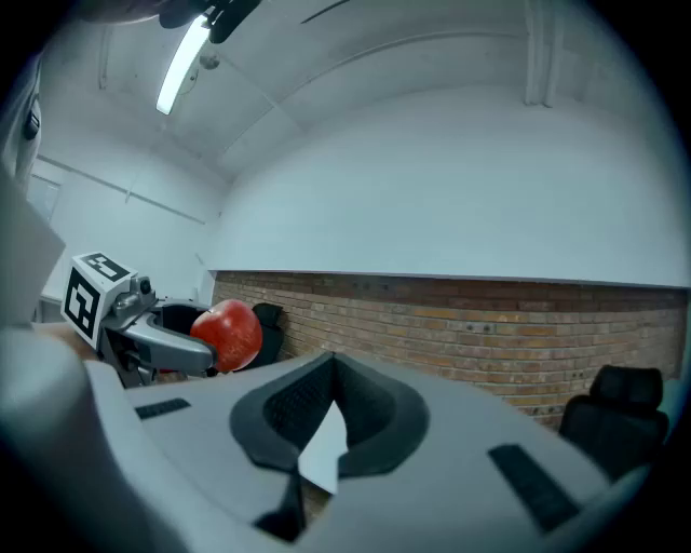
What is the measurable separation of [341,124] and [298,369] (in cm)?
184.0

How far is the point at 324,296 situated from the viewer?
3.464ft

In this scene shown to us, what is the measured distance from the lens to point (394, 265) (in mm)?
748

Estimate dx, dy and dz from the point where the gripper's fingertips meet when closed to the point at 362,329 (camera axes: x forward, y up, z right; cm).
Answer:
(78.4, -25.5, 12.1)

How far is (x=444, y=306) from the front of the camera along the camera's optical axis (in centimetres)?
72.2

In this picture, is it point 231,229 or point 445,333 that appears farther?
point 231,229

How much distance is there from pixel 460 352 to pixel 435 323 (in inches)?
7.41

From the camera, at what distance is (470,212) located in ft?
2.048

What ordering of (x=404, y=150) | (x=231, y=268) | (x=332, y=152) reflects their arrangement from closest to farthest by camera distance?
(x=404, y=150), (x=332, y=152), (x=231, y=268)

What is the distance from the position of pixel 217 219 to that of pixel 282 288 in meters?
1.815

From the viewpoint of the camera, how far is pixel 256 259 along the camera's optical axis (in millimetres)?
1284

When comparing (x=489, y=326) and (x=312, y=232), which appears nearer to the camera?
(x=489, y=326)

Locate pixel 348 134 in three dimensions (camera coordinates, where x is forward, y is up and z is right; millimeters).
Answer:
(1125, 1190, 52)

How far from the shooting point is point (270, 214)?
4.351ft

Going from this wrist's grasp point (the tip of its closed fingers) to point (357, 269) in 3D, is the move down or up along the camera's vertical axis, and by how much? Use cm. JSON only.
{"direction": "up", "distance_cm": 8.4}

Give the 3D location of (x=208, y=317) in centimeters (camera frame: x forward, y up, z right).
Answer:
(14.6, -4.5, -14.5)

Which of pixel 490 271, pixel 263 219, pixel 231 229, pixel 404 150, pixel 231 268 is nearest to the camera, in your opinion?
pixel 490 271

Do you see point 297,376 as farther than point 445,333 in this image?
No

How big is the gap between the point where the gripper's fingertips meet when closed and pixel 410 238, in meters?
0.751

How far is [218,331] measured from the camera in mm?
139

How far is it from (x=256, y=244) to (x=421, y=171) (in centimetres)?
136.2

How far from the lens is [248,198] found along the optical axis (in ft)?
5.418

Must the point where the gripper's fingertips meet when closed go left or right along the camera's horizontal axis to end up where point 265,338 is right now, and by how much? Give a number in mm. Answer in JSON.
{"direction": "left", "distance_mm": 500}

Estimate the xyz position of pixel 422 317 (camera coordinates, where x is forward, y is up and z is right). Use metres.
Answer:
(0.761, -0.210, 0.407)

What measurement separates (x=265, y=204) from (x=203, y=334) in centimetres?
159.9

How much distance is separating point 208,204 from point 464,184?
2.905 metres

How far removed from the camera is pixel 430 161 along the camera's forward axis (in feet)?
2.503
